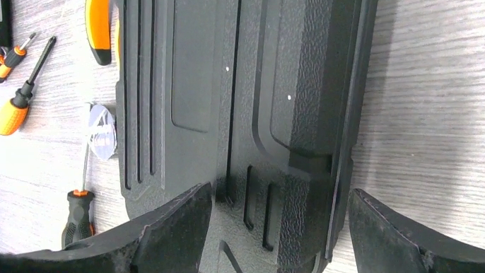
Input: Tell me the sideways offset of the orange-handled screwdriver near <15, 56> relative to the end effector.
A: 34.5cm left
B: 34.5cm right
Output: A
Input: Tell me the sideways offset of the big orange screwdriver near <13, 112> relative to the end effector.
A: 35.2cm left
B: 35.2cm right
Output: A
Input: Tell me the sideways offset of the tool kit near <244, 64> relative to the end effector. [centimeters]
Output: 1.5cm left
Input: How far should the end effector advance along its axis to be level with the big orange screwdriver near <13, 112>?
A: 43.6cm
B: 21.5cm
C: 10.6cm
D: 5.2cm
Output: B
